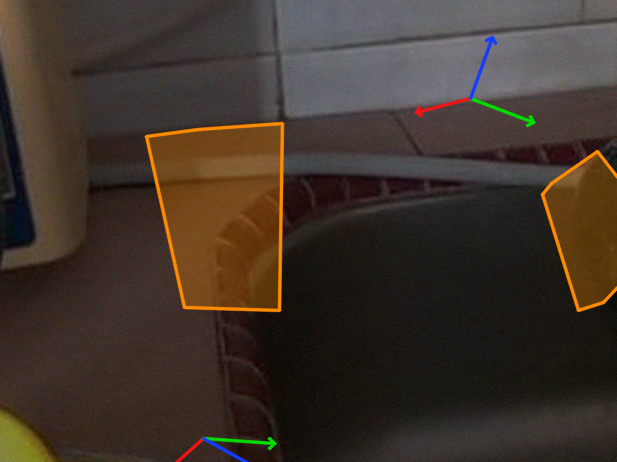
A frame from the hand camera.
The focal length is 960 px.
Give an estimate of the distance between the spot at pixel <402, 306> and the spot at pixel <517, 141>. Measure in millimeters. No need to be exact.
98 mm
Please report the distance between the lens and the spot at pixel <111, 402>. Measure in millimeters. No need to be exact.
300 mm
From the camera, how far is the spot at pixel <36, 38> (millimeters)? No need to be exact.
296 mm
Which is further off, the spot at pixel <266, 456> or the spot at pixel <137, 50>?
the spot at pixel <137, 50>
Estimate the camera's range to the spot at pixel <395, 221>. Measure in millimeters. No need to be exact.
426 mm
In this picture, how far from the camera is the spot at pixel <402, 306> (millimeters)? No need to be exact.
441 mm
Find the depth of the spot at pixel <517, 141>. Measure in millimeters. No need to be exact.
461 mm
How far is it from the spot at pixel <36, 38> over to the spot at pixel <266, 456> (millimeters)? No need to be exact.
149 mm
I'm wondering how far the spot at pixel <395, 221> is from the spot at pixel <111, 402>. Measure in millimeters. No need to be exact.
172 mm
